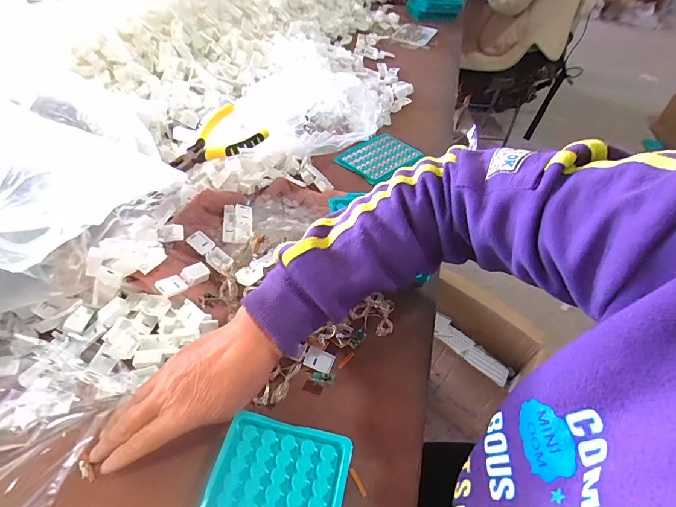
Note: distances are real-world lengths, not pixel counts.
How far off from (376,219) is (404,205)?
0.085ft

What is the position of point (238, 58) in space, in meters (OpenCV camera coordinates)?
(-0.198, -0.386, 0.757)

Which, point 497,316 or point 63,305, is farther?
point 497,316

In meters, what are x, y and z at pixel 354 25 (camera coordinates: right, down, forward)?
(0.043, -0.589, 0.986)

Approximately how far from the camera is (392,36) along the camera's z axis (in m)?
0.987

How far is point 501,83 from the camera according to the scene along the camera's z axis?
1802 millimetres

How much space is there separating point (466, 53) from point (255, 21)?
3.122 ft

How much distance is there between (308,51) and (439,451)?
0.723m

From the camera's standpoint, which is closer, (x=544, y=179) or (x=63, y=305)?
(x=544, y=179)

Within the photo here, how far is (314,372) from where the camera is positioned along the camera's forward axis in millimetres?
363

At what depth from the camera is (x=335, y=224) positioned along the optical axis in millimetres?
346

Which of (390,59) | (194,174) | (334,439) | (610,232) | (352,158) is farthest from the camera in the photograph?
(390,59)

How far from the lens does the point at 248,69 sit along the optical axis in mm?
748

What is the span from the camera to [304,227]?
490 mm

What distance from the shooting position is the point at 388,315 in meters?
0.422

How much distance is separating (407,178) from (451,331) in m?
0.999

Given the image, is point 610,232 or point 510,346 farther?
point 510,346

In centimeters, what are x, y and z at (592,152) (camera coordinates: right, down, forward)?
(17.6, -7.0, 26.4)

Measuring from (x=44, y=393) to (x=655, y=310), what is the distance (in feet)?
1.469

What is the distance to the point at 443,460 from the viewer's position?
50.8cm

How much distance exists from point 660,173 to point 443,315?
1081mm

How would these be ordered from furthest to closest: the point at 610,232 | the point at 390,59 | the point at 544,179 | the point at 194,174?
the point at 390,59 > the point at 194,174 > the point at 544,179 > the point at 610,232

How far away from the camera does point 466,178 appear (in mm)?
300
